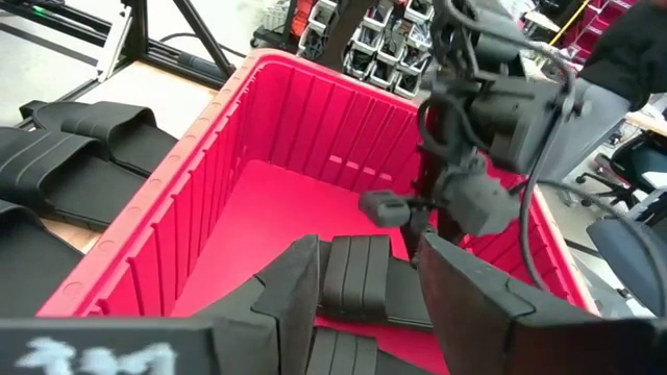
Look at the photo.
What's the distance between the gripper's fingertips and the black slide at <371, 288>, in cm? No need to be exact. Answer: 31 cm, roughly.
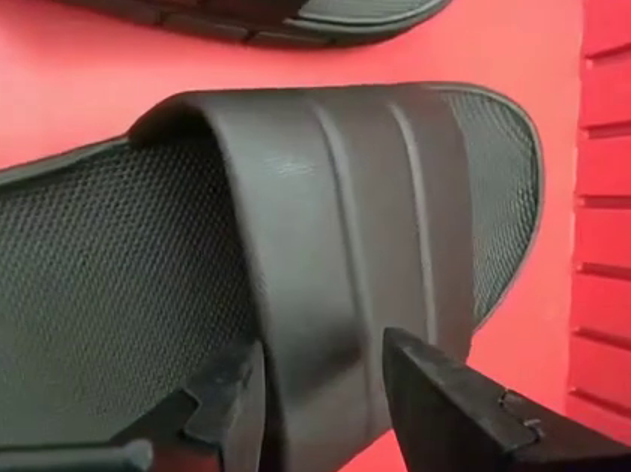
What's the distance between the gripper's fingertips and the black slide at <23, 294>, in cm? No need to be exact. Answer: 8 cm, roughly.
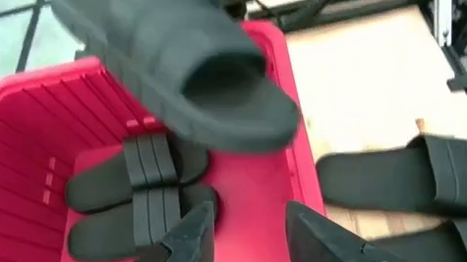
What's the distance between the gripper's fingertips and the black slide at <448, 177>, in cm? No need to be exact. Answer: 42 cm, roughly.
